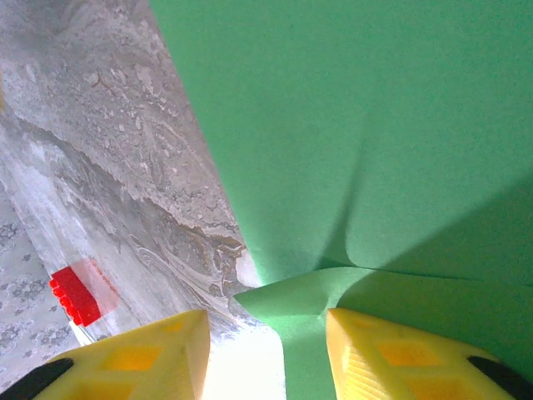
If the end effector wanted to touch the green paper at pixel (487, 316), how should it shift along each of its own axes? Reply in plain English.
In the end effector's own frame, reaching the green paper at pixel (487, 316) takes a move of 0.041 m to the right, 0.025 m up and 0.023 m back.
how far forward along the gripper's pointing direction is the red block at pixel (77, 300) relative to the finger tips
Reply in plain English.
Along the tool axis, the red block at pixel (77, 300) sits beyond the tool tip by 0.196 m.
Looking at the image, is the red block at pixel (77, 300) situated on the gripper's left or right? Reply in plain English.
To grasp the red block at pixel (77, 300), the jaws have to slide left.
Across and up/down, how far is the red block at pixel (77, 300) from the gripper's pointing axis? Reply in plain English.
In gripper coordinates, pointing the fingers straight at the red block at pixel (77, 300) calls for a shift of 0.202 m to the left and 0.170 m down.
